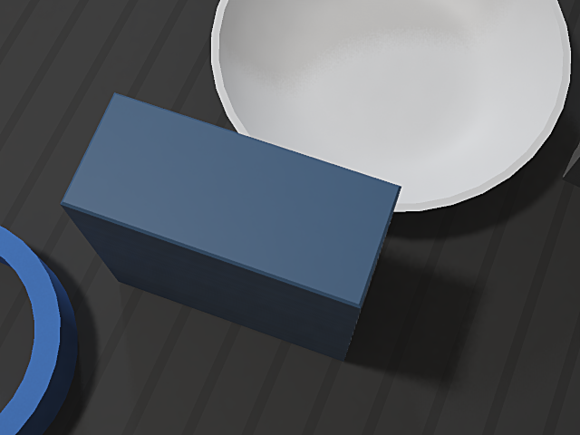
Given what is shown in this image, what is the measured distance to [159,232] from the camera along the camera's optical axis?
22.9 centimetres

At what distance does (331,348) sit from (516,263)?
0.268 feet

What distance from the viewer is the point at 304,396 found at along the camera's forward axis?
0.296m

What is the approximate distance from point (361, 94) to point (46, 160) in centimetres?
12.9

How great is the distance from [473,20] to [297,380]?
0.164m

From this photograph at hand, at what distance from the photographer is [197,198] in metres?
0.233

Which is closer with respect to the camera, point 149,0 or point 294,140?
point 294,140

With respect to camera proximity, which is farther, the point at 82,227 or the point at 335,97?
the point at 335,97

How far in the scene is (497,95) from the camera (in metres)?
0.328

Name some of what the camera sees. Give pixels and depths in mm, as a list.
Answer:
- box (231, 224): 230 mm

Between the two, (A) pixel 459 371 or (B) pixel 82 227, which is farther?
(A) pixel 459 371

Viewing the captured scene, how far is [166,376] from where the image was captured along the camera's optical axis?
0.299 meters

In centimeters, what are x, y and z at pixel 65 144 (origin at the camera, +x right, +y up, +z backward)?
(-9.0, 2.9, -33.1)

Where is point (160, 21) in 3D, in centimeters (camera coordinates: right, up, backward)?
(-5.5, 8.4, -35.0)

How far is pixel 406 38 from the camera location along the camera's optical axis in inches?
13.47

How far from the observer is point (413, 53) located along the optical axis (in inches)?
13.37

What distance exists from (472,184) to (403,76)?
62 millimetres

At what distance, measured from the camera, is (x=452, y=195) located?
0.962ft
